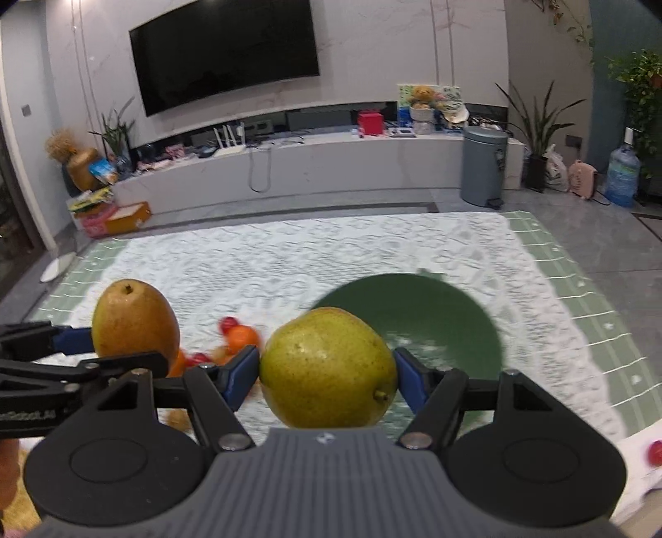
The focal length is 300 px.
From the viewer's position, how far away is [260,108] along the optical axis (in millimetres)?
1737

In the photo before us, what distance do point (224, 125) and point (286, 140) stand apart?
47.2 centimetres

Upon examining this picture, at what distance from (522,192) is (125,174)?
2.745 m

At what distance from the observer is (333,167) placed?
5.604 feet

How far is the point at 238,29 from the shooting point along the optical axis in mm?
1335

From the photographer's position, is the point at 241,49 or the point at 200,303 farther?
the point at 241,49

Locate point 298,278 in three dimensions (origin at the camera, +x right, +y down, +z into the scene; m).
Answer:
(-0.044, 0.000, 0.496)

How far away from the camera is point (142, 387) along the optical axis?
0.074 meters

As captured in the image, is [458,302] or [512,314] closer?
[458,302]

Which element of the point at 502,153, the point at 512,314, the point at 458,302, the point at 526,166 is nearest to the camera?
the point at 458,302

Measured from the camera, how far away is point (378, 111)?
1.729 metres

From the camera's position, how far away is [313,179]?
5.775ft

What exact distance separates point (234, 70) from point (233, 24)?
1.023ft

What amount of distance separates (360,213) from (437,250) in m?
1.097

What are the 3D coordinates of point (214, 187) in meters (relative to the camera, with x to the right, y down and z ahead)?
(-0.711, -0.581, 1.829)

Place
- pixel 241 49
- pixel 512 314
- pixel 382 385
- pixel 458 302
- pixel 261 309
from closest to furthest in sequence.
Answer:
pixel 382 385, pixel 458 302, pixel 512 314, pixel 261 309, pixel 241 49

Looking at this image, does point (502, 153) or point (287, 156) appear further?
point (287, 156)

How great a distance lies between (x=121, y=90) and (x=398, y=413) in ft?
8.361

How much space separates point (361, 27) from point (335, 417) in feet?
6.516

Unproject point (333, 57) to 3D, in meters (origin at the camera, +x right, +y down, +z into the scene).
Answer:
(0.046, -1.313, 1.504)

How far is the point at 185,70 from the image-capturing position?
1496 mm

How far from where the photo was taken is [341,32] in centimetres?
139.6

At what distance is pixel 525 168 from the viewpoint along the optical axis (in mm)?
1596
